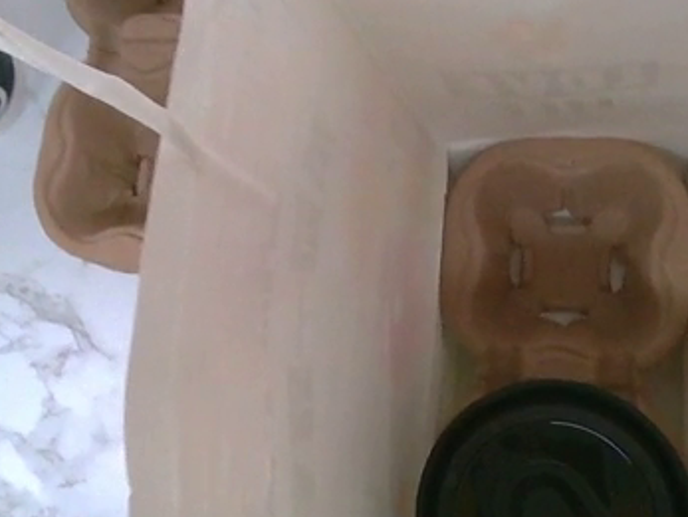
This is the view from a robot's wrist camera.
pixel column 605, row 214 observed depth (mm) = 358
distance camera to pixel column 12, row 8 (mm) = 508
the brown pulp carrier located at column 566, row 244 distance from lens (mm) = 370
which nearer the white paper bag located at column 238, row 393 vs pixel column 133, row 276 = white paper bag located at column 238, row 393
